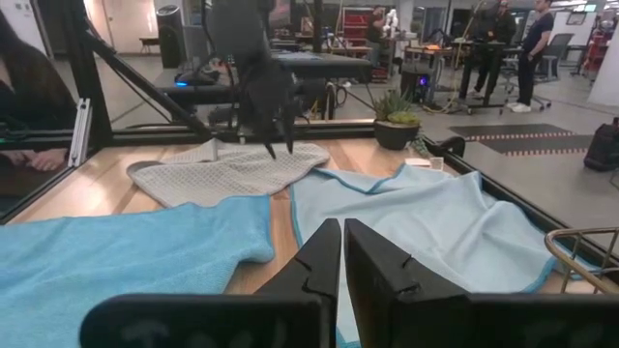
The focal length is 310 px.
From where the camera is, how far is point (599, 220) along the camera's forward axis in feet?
6.744

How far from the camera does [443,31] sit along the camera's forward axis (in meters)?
4.025

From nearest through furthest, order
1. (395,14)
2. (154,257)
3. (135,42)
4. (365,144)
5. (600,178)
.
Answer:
1. (154,257)
2. (365,144)
3. (600,178)
4. (135,42)
5. (395,14)

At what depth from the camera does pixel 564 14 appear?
4698 mm

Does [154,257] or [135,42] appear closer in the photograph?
[154,257]

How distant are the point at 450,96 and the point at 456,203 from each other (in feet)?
16.063

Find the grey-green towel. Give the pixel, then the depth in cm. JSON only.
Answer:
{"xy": [222, 173], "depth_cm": 54.6}

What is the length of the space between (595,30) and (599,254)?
615.3 centimetres

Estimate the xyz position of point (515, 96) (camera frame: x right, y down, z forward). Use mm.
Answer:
(3235, -1270, 4932)

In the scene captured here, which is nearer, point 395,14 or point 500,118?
point 395,14

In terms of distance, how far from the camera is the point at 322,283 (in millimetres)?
62

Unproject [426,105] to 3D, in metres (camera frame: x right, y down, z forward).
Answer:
(1.661, -1.017, 4.520)

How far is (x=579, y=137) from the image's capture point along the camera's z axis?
362.9cm

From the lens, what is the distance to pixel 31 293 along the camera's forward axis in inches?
12.05

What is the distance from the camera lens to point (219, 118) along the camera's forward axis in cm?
45.5

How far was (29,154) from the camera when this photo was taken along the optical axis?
0.640m

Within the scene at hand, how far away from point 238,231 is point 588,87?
250.29 inches

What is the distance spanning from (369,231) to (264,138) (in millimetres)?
409
